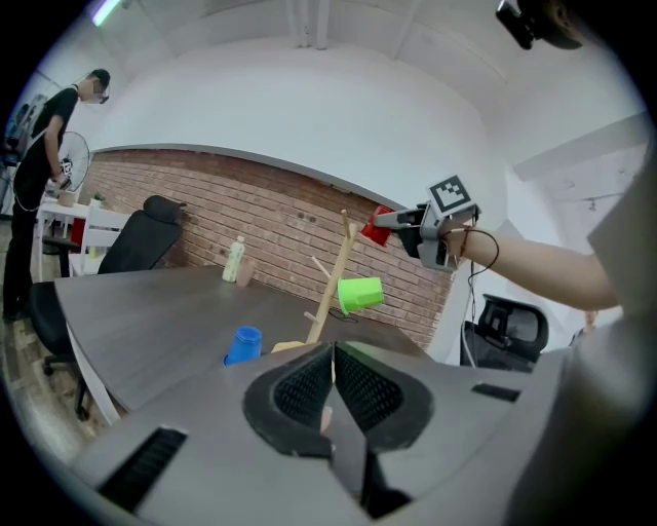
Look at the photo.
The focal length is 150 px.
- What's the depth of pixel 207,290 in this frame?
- Roughly 49.1 centimetres.
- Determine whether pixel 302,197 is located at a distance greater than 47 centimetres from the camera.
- Yes.
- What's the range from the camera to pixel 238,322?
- Somewhere near 40.1 centimetres.
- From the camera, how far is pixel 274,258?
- Its depth is about 86.4 centimetres.
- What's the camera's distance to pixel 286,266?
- It's about 87.0 centimetres away.
